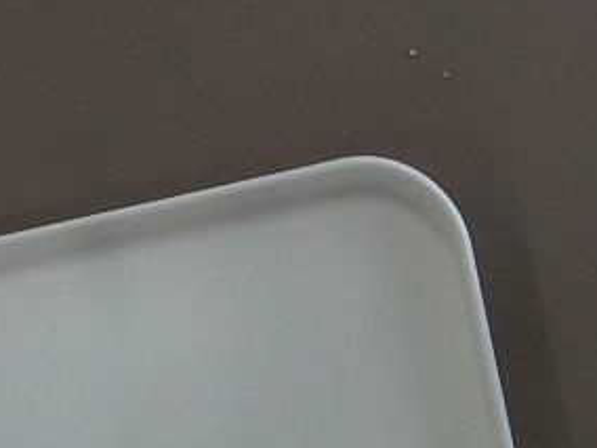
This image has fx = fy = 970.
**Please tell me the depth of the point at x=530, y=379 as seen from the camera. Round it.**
30cm

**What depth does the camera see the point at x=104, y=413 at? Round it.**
34cm

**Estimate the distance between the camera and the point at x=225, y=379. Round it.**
32cm

